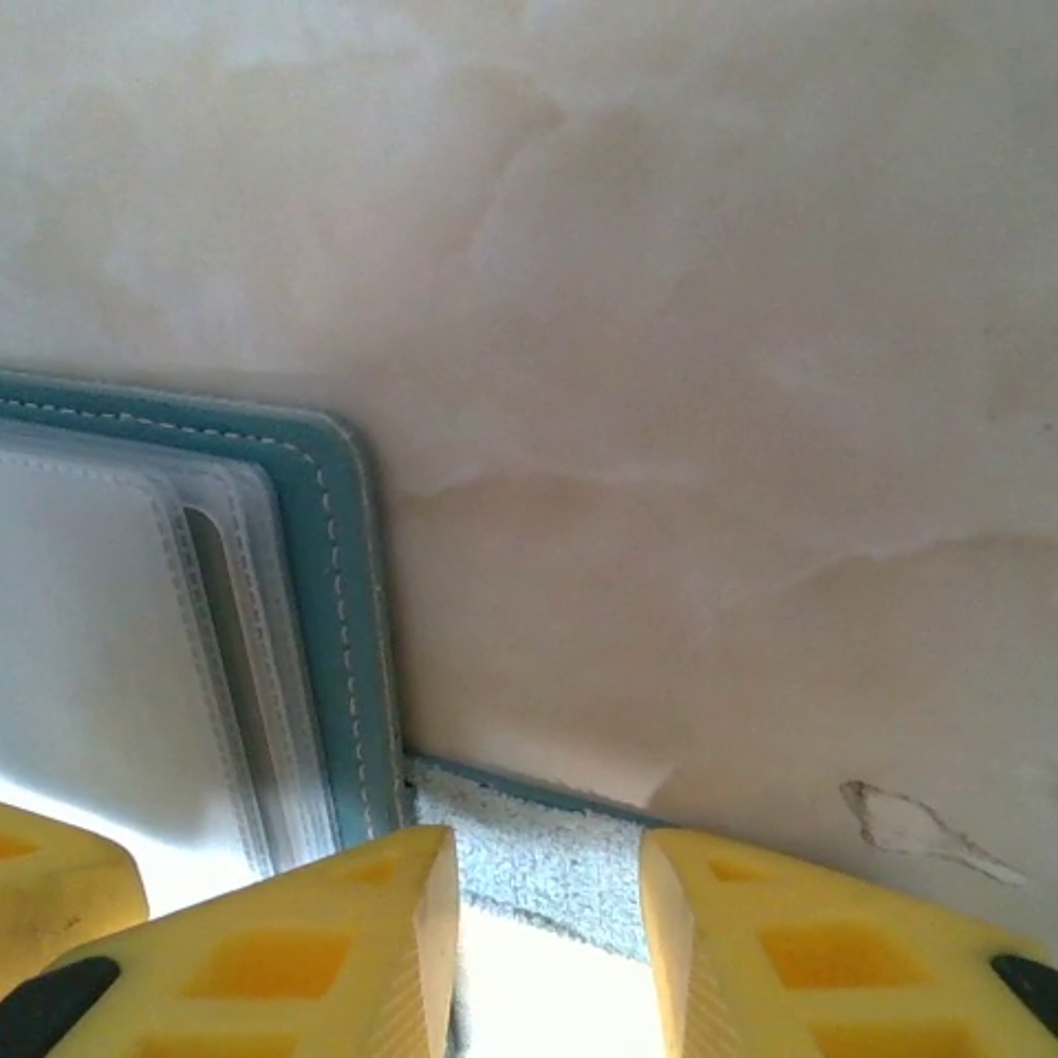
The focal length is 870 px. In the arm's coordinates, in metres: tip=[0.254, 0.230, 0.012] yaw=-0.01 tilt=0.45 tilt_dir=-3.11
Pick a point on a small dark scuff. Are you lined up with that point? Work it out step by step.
Small dark scuff: at (895, 825)
Going straight down, the gripper lands at: (571, 842)
Error right in the picture ≈ 0.032 m
Error up in the picture ≈ 0.015 m
Picture right, in the arm's axes = (cos(yaw), sin(yaw)) = (cos(-0.01), sin(-0.01)) = (1.000, -0.010)
Picture up, in the arm's axes = (-sin(yaw), cos(yaw)) = (0.010, 1.000)
Move = error right × picture right + error up × picture up = 0.032 × (1.000, -0.010) + 0.015 × (0.010, 1.000) = (0.032, 0.015) m
Goal = tip + move = (0.254, 0.230) + (0.032, 0.015) = (0.286, 0.245) m
Length of the move = √(0.032² + 0.015²) = 0.035 m
Lined up (within 0.02 m)? 0.035 ≥ 0.02, so no
